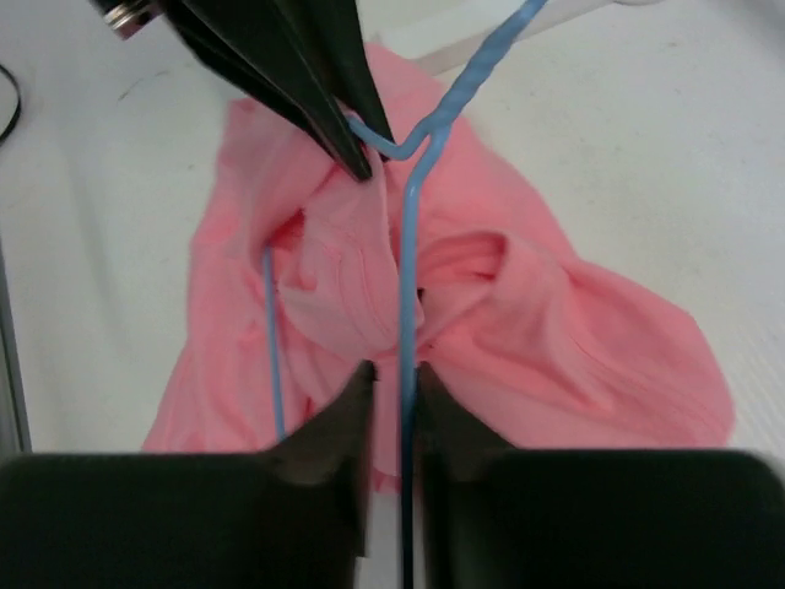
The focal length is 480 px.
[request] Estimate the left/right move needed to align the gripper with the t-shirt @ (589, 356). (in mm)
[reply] right 90 millimetres
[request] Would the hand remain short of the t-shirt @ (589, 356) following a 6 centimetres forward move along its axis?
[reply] no
